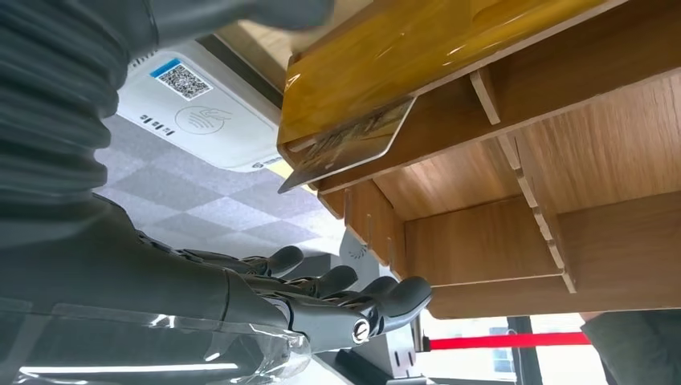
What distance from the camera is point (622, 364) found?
2.207 ft

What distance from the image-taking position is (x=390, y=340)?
125.2cm

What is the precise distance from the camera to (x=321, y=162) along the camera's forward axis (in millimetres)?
143

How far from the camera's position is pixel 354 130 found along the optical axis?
151mm

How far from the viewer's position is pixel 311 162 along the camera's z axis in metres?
0.151
